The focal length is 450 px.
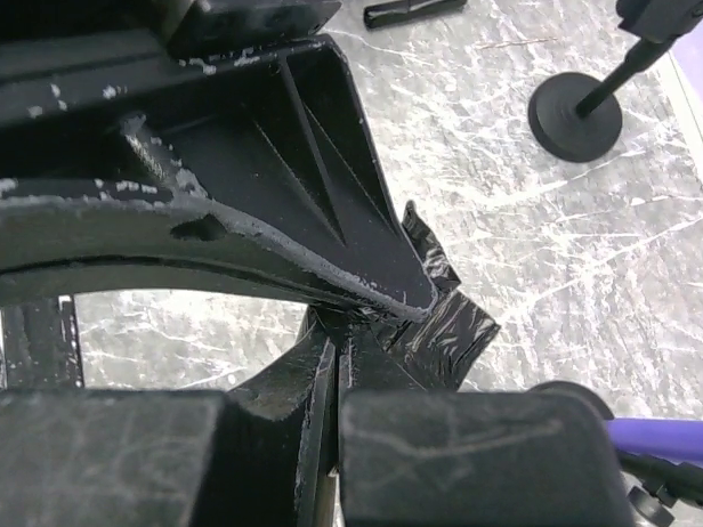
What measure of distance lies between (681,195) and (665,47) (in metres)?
0.213

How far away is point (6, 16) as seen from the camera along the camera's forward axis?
0.222 feet

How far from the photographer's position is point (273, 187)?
0.330ft

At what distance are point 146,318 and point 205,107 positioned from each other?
1.316ft

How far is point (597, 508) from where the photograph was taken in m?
0.028

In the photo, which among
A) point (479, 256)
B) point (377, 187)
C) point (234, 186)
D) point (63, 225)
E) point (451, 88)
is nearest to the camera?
point (63, 225)

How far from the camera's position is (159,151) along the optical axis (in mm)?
72

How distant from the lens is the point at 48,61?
59 mm

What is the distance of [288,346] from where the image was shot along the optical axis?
44.7 centimetres

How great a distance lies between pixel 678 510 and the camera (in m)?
0.448

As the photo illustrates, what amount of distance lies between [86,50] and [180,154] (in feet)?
0.079

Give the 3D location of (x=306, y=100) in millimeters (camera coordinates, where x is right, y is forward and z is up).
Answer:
(-12, 120, 44)

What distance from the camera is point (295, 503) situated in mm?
63

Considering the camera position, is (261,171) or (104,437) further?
(261,171)

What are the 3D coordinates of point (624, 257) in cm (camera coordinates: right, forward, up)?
(30.7, 49.3, 0.7)

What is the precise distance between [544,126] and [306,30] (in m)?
0.470

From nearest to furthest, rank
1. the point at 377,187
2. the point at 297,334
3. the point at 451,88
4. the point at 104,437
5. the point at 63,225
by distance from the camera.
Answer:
the point at 104,437
the point at 63,225
the point at 377,187
the point at 297,334
the point at 451,88

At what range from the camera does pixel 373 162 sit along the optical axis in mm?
123

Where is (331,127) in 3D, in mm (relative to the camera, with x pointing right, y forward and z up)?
(-5, 122, 37)

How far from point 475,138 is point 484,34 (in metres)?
0.139

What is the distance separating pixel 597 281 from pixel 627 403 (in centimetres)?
13.1

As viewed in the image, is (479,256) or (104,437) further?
(479,256)

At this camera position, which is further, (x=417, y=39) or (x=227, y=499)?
(x=417, y=39)
